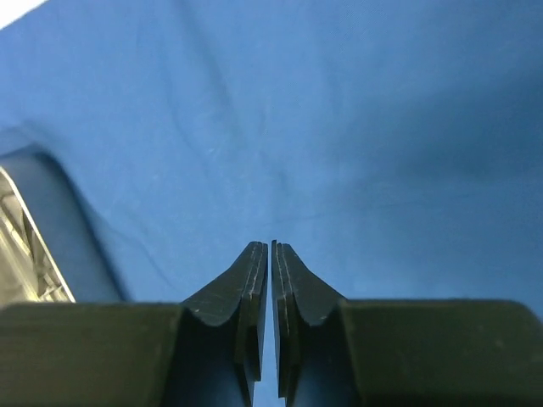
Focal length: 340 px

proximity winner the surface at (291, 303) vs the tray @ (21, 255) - The surface at (291, 303).
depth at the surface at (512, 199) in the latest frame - 164 millimetres.
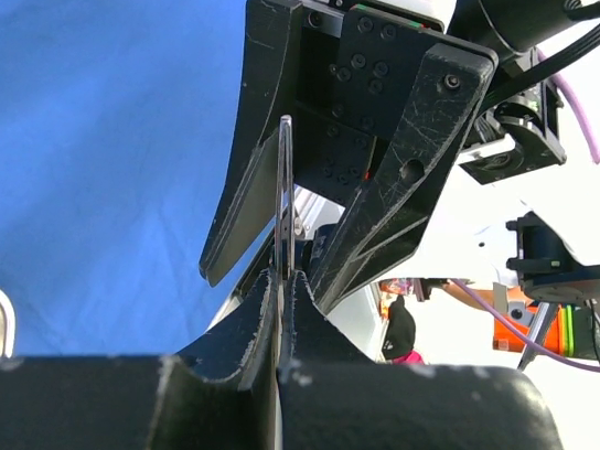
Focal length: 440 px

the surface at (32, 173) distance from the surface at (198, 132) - 208 millimetres.
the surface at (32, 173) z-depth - 338 millimetres.
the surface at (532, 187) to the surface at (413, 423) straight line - 349 millimetres.
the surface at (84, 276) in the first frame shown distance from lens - 274 millimetres.
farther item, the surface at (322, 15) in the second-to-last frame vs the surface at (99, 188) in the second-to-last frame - The surface at (99, 188) in the second-to-last frame.
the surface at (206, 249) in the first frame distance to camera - 248 millimetres.
